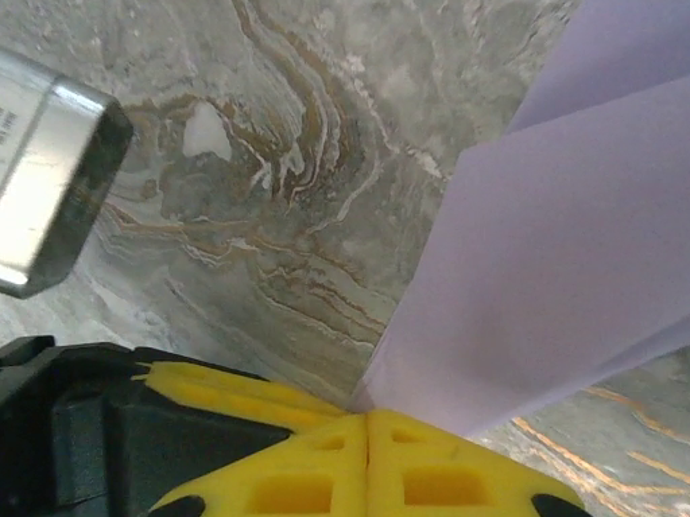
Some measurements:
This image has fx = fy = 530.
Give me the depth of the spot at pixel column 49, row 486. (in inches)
From the lens, the spot at pixel column 49, row 486 is about 4.3 inches away.
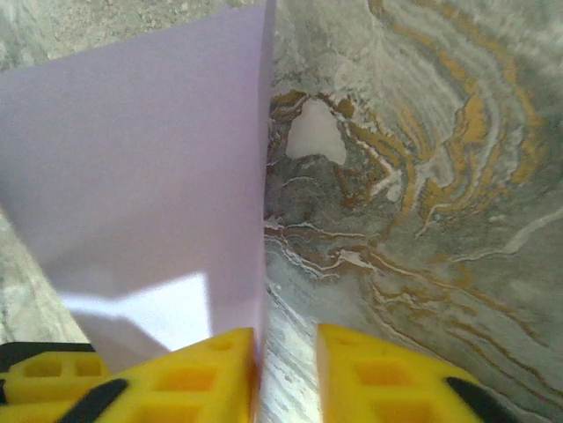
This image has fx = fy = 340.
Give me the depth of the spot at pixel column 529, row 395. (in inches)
From the lens, the spot at pixel column 529, row 395 is about 2.8 inches away.
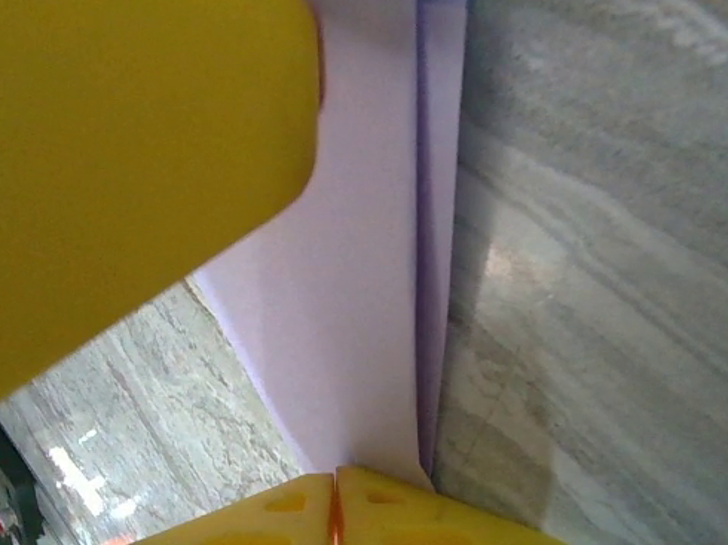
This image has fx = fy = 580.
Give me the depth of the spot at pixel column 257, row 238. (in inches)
From the lens, the spot at pixel column 257, row 238 is about 3.4 inches away.
